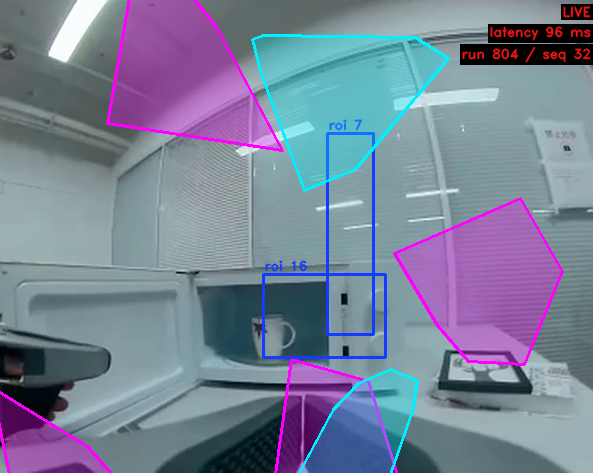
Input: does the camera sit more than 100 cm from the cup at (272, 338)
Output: Nope.
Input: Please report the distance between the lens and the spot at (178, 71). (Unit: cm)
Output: Roughly 235 cm.
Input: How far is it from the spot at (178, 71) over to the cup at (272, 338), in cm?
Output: Roughly 309 cm.
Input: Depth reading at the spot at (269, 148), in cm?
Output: Roughly 153 cm.
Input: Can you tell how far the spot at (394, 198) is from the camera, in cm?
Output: Roughly 112 cm.
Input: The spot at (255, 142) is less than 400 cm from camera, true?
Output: Yep.
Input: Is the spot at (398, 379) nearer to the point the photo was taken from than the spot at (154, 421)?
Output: Nope.
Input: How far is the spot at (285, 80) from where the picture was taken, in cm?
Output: Roughly 157 cm.
